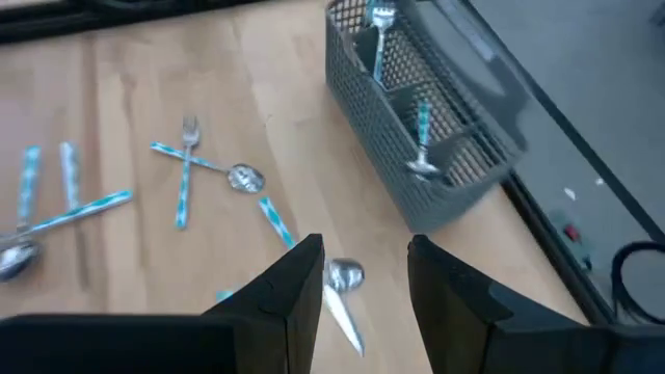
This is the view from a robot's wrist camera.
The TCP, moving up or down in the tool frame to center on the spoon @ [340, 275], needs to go 19.1 cm down.
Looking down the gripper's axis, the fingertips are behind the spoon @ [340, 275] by 25.8 cm.
